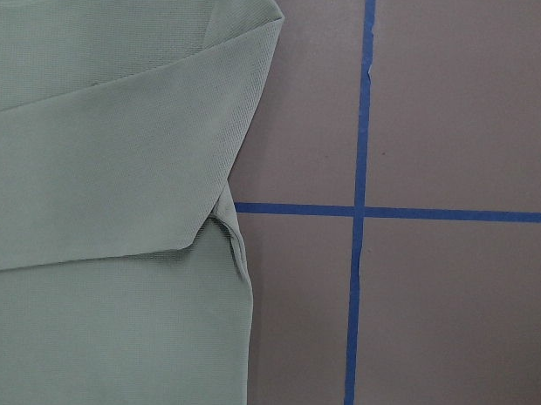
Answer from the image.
Query: the depth at the spot at (418, 177)?
Options: 392 millimeters | 829 millimeters | 570 millimeters | 269 millimeters
Result: 392 millimeters
Query: Could you estimate how far the spot at (407, 14) is from the camera?
Options: 203 millimeters | 106 millimeters | 387 millimeters
Result: 387 millimeters
Query: From the camera, how far is the spot at (232, 145)?
Options: 375 millimeters | 797 millimeters | 3613 millimeters | 1697 millimeters
Result: 375 millimeters
Query: Tell me how far into the scene the spot at (3, 82) sits, measured from the camera.
Options: 653 millimeters | 379 millimeters
Result: 379 millimeters
Query: Range to the spot at (496, 92)?
Options: 108 millimeters | 206 millimeters | 742 millimeters | 391 millimeters
Result: 391 millimeters
